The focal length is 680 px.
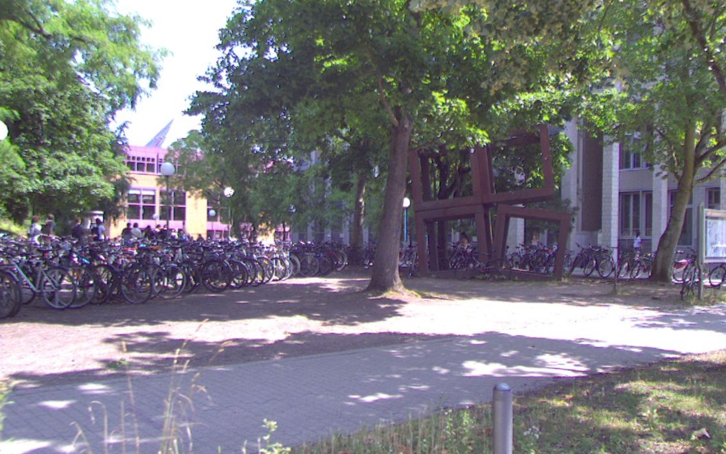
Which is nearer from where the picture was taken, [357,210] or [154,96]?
[154,96]

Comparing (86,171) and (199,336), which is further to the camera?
(86,171)

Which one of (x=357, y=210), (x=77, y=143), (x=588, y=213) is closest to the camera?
(x=357, y=210)

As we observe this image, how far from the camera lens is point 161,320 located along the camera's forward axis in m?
9.55

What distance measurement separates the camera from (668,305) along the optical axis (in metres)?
14.6

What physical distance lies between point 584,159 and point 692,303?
33.3m

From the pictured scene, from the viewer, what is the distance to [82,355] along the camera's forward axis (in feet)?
23.3

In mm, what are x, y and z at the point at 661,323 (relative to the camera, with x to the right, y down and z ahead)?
(4967, 1556, 11478)

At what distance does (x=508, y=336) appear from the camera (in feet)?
31.2

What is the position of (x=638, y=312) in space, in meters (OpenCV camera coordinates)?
(5.30, 1.58, 13.27)

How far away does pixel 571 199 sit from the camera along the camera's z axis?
40347 mm

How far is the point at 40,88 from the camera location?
31816 millimetres

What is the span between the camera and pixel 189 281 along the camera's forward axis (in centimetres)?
1501

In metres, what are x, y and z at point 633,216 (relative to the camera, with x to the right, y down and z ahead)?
(17.20, -0.64, 44.01)

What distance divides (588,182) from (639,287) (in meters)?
29.7

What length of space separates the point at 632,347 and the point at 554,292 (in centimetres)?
854

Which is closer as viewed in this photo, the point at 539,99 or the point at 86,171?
the point at 539,99

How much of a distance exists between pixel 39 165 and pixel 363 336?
1101 inches

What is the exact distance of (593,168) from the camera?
47448 millimetres

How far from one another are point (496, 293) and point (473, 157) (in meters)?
6.83

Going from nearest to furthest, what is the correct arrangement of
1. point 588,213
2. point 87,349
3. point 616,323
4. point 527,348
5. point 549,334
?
point 87,349 < point 527,348 < point 549,334 < point 616,323 < point 588,213

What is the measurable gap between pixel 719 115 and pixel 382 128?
11.0m

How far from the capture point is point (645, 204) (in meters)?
43.5
